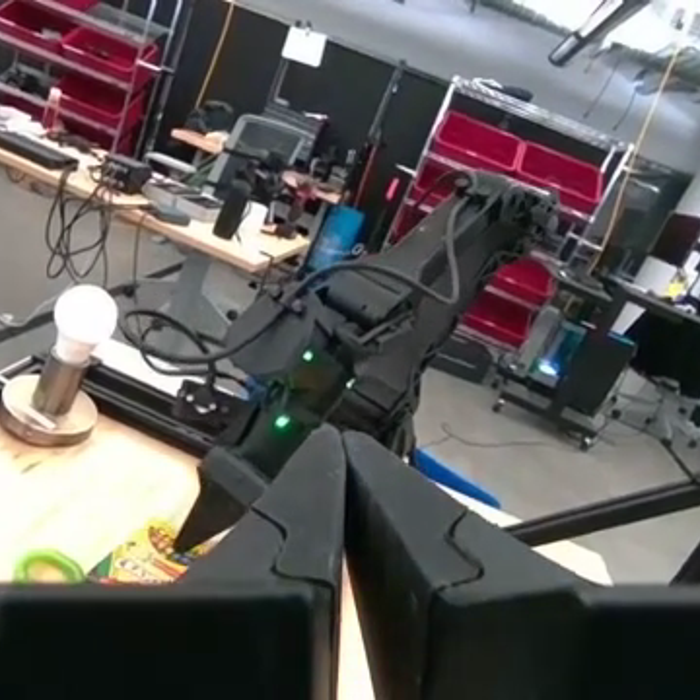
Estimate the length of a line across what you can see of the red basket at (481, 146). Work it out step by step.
Real size: about 52.9 cm
Opposite edges: (437, 130), (518, 160)
Apparent size = sqrt((518 - 437)^2 + (160 - 130)^2) = 86 px
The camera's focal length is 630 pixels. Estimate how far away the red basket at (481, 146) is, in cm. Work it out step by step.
Depth = focal length * real size / apparent size = 630 * 52.9 / 86 = 387.5 cm
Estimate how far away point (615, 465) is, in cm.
360.8
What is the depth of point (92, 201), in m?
1.877
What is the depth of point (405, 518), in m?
0.073
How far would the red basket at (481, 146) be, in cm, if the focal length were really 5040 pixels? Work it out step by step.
Depth = focal length * real size / apparent size = 5040 * 52.9 / 86 = 3100.2 cm
